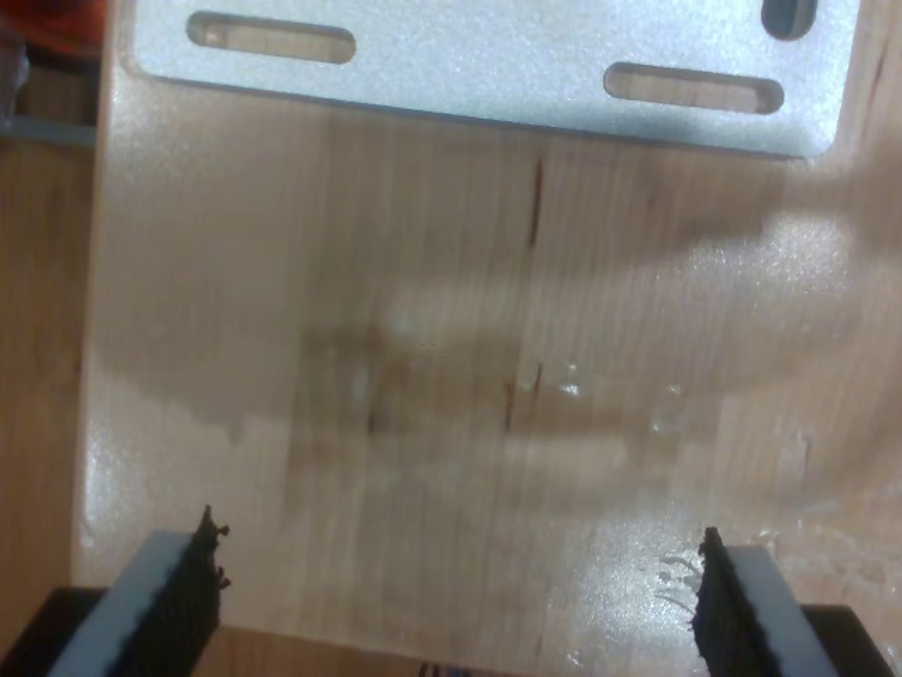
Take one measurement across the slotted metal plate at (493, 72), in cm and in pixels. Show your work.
Real size ≈ 12.6 cm
Edges: (171, 78), (846, 78)
Size in pixels = 846 − 171 = 675 px
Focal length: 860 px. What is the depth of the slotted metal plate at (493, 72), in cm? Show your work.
Distance = focal length × real size / size in pixels = 860 × 12.6 / 675 = 16.1 cm
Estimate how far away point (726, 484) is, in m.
0.17
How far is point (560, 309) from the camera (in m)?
0.17
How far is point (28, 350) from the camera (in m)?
0.83
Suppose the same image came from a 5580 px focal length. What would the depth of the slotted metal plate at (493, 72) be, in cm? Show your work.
Distance = focal length × real size / size in pixels = 5580 × 12.6 / 675 = 104.2 cm
